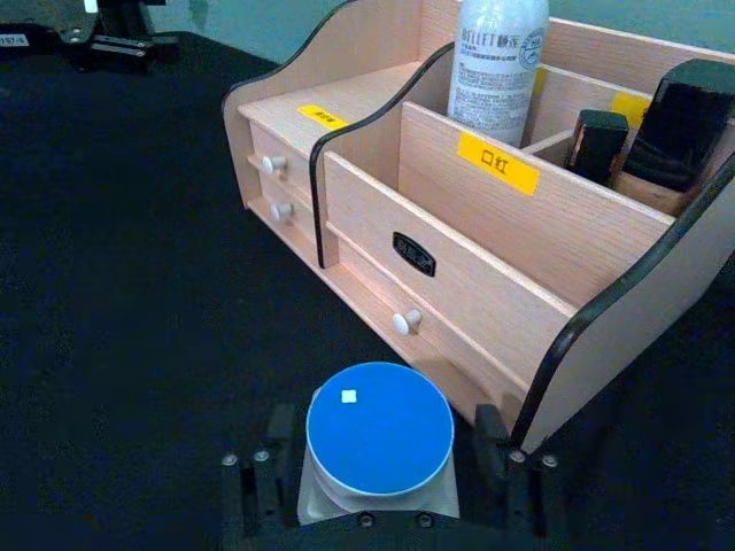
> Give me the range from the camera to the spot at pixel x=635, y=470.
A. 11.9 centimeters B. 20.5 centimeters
B
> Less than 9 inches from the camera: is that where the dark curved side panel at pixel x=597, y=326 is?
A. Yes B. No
A
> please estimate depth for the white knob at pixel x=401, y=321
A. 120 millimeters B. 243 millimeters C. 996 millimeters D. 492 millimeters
B
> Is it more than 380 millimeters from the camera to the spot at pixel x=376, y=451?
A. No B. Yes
A
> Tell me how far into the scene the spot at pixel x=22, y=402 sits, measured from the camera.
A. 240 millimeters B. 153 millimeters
A
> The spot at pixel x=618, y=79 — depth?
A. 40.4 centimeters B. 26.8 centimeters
B
